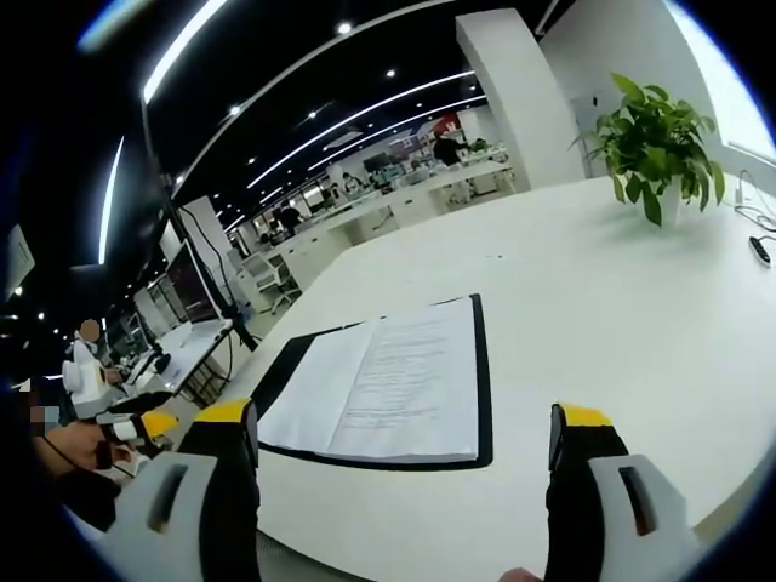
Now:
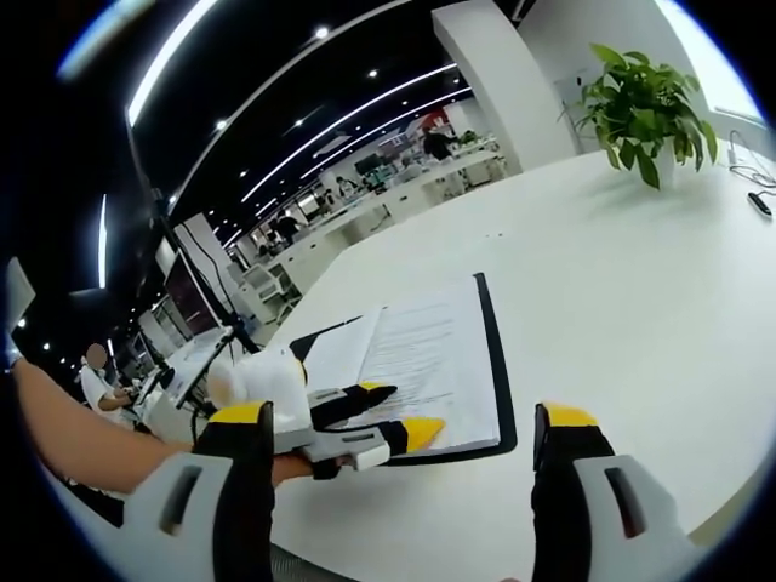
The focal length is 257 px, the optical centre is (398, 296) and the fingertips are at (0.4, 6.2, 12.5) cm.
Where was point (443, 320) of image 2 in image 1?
[437, 338]
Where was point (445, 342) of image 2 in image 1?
[437, 359]
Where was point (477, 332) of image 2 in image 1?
[467, 353]
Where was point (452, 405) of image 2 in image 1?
[437, 420]
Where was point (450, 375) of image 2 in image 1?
[437, 391]
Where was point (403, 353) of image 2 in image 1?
[396, 365]
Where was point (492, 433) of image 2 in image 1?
[472, 448]
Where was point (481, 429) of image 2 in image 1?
[461, 444]
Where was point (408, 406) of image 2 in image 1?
[396, 417]
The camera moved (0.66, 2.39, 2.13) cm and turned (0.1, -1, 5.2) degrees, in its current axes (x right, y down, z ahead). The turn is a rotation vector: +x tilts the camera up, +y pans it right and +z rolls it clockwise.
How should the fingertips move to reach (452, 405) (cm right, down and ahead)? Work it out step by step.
Same point in image 1: (437, 420)
Lens distortion: too large to triangulate
Depth by eye ≈ 24.1 cm
Right of the camera ≈ 5.6 cm
Down from the camera ≈ 11.1 cm
Offset = (right, down, depth) - fingertips = (5.6, 11.1, 24.1) - (0.4, 6.2, 12.5) = (5.2, 4.9, 11.6) cm
Between the fingers? no
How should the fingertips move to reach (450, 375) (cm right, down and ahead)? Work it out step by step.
Same point in image 1: (437, 391)
Lens distortion: too large to triangulate
Depth by eye ≈ 27.8 cm
Right of the camera ≈ 5.9 cm
Down from the camera ≈ 9.0 cm
Offset = (right, down, depth) - fingertips = (5.9, 9.0, 27.8) - (0.4, 6.2, 12.5) = (5.5, 2.8, 15.3) cm
Between the fingers? no
